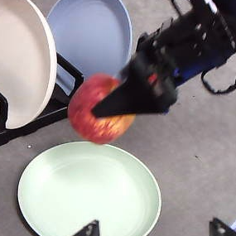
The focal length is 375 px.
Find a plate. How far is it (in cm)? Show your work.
Position in the image: (89, 194)
Opposite edges: (18, 183), (160, 210)
Span in the image = sqrt((160 - 18)^2 + (210 - 183)^2) = 145 px
Real span: about 20.3 cm
Distance = focal length * real span / span in the image = 375 * 20.3 / 145 = 52.5 cm
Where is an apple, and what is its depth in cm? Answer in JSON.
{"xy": [87, 117], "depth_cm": 43.7}
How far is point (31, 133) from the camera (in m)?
0.614
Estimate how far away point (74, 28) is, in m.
0.676
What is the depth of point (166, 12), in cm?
104.3
